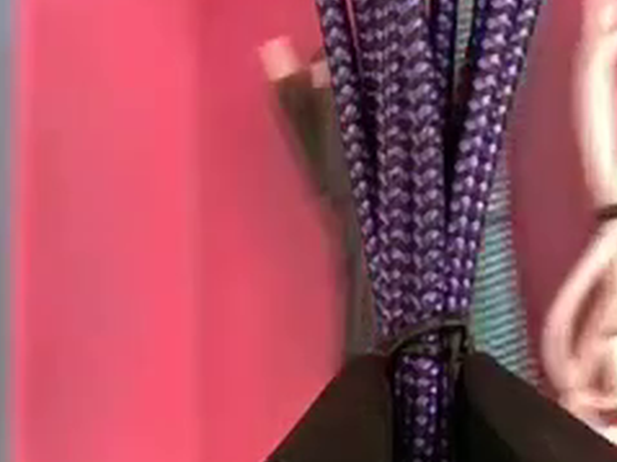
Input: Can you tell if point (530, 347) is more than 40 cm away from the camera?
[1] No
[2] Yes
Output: 1
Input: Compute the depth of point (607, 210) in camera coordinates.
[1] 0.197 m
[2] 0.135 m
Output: 1
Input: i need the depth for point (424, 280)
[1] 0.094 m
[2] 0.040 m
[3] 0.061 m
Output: 1
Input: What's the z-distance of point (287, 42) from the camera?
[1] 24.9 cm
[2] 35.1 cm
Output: 1
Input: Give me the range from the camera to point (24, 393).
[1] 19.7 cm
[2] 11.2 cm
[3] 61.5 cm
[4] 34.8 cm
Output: 1
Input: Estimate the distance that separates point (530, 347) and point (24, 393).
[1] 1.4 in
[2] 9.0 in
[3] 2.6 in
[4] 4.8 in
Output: 4
